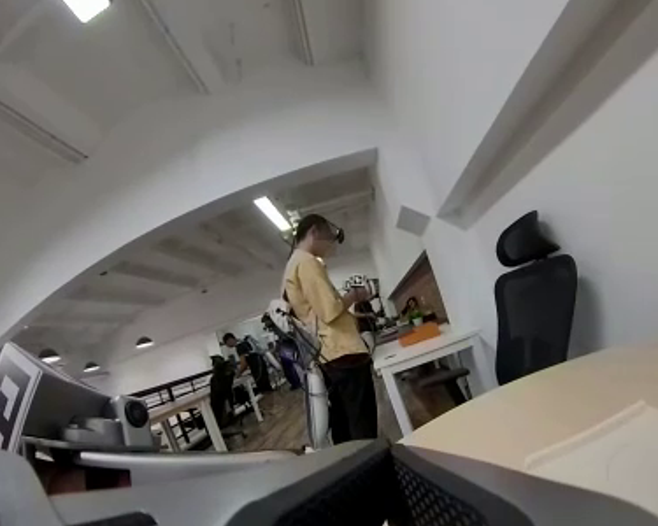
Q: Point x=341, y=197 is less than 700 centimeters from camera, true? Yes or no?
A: Yes
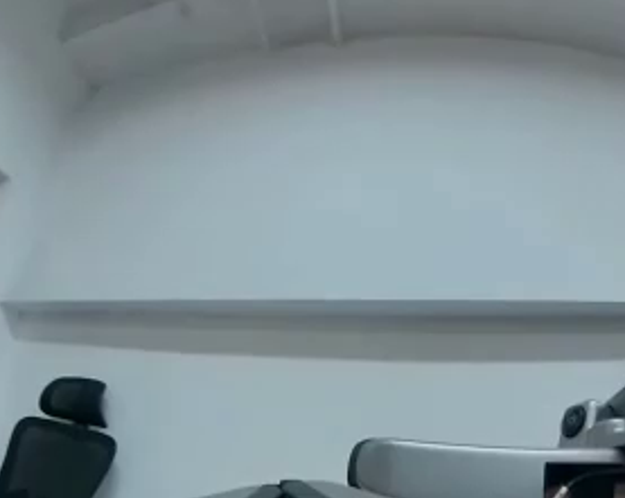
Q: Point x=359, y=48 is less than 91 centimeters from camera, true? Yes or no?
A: No
